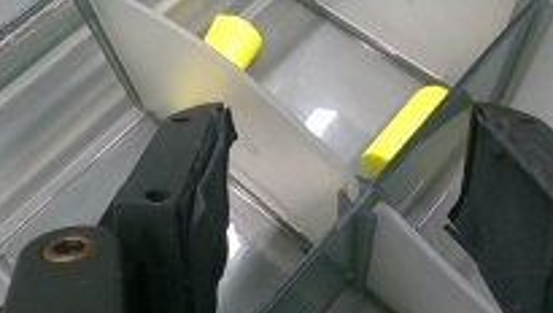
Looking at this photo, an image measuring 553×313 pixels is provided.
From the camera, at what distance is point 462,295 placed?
0.076 metres

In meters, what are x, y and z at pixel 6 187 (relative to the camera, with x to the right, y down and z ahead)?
(-0.057, 0.007, 0.128)

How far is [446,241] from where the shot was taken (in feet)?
0.373

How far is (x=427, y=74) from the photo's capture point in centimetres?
13.6

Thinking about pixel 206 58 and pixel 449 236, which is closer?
pixel 206 58

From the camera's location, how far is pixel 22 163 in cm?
12.8

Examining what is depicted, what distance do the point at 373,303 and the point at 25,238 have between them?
74 millimetres

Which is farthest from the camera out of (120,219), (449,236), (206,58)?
(449,236)

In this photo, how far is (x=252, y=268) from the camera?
12.0 cm

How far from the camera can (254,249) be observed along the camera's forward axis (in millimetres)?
121

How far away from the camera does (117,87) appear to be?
13.5cm

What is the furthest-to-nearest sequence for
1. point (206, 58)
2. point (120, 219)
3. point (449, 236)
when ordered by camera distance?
point (449, 236)
point (206, 58)
point (120, 219)

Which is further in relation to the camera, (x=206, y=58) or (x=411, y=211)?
(x=411, y=211)

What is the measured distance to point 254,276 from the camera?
119 mm

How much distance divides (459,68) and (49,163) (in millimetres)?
92

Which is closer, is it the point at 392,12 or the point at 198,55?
the point at 198,55

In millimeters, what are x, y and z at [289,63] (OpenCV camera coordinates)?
(3, -23, 143)

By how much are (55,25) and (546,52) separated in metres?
0.089

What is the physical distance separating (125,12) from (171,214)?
1.87 inches

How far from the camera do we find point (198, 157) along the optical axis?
74 mm

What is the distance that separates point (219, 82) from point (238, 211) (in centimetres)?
4.1

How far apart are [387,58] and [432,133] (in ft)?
0.200

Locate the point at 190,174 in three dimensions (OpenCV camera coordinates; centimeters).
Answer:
(-1.0, 0.2, 6.9)
